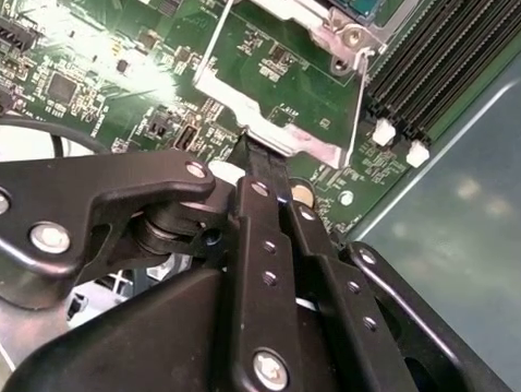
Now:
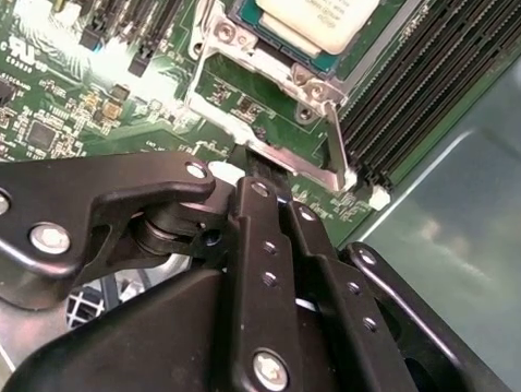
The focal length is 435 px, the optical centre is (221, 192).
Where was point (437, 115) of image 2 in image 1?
[479, 65]
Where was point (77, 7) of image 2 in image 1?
out of view
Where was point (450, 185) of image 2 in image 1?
[495, 137]
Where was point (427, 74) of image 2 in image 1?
[471, 20]
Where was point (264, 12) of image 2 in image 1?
out of view
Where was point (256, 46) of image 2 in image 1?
out of view
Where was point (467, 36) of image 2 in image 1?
out of view
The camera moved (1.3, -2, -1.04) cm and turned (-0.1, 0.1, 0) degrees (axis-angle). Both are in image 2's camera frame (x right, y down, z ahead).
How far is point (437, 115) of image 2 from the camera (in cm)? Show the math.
Same point in image 1: (479, 65)
Lens distortion: small
Without the rotation = (479, 65) rotated by (0.1, -0.1, 0) degrees = (478, 64)
Disparity in y = 64 − 115 = -51 px
Pixels from centre = 64 − 192 = -128 px
Depth = (focal length × move down − pixels from centre × move ahead) / disparity = (435 × (-2) − (-128) × (-1.04)) / (-51) = (-870 − 133.12) / (-51) = -1003.12 / (-51) = 19.7 cm
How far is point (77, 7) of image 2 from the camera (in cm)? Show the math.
Same point in image 1: out of view, so can't triangulate
Estimated depth ≈ 15.9 cm
